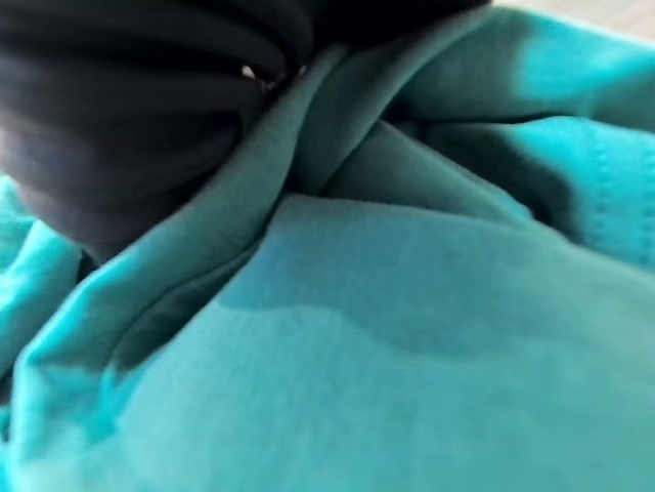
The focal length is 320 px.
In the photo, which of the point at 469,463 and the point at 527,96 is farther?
the point at 527,96

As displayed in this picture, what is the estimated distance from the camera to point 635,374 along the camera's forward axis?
5.1cm

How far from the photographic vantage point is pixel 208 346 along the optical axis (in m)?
0.065

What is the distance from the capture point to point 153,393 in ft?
0.213

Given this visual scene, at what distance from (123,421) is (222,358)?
0.024 meters

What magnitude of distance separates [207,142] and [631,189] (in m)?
0.083

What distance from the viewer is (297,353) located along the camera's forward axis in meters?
0.060

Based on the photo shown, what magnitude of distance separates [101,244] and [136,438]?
0.040m

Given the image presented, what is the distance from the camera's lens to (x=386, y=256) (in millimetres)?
67

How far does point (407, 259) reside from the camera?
67 mm

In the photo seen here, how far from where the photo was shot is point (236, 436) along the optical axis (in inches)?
2.21

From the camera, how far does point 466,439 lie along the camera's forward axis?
5.1 cm

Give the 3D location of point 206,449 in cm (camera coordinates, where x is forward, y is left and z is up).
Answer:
(5.6, 1.8, -3.3)

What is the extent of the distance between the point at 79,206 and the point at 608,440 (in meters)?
0.100

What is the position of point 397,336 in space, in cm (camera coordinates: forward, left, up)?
(6.1, -1.6, -1.4)

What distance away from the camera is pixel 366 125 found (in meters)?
0.069

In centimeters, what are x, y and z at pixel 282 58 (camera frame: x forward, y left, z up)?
(6.0, 0.5, 3.8)

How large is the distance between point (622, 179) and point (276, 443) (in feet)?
0.269

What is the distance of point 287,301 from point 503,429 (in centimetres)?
4.2
